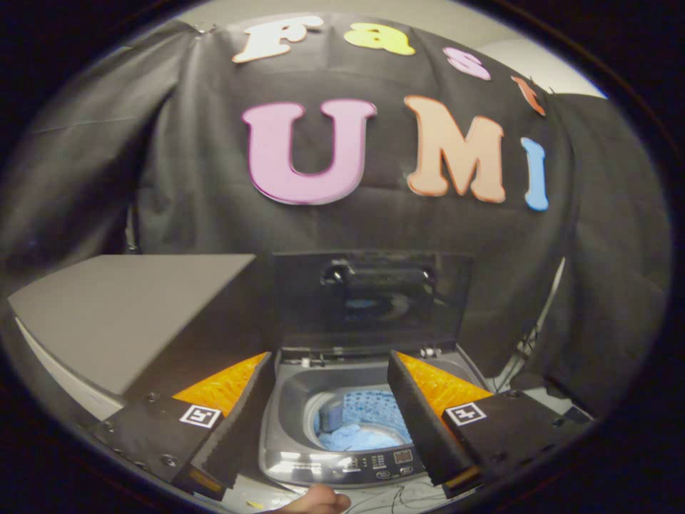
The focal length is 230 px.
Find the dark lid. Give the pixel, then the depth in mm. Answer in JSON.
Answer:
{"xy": [371, 300], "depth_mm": 375}

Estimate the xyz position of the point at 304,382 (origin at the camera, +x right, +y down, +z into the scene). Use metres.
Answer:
(-0.065, 0.248, 0.347)

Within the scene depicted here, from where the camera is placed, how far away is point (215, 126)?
0.44m

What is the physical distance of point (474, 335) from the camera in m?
0.68

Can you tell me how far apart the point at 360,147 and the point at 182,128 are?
471 mm

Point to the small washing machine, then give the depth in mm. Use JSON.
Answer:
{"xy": [292, 436], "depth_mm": 225}

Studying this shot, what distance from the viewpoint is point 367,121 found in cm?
45.5

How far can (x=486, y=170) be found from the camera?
508 mm

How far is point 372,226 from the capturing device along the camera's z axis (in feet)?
1.80

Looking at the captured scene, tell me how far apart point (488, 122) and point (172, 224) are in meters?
0.93

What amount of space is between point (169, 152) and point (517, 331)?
139.1cm

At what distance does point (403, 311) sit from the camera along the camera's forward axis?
15.14 inches

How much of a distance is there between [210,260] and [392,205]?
1.346 feet

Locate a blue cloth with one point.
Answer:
[357, 434]

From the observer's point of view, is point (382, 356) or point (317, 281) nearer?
point (317, 281)

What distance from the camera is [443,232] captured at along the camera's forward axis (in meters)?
0.56

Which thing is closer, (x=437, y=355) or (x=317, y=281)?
(x=317, y=281)

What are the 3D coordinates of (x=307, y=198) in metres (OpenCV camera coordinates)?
(-0.080, -0.154, 0.519)

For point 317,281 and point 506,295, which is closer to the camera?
point 317,281

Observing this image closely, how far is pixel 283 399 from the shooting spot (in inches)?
11.54

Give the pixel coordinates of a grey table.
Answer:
[123, 315]
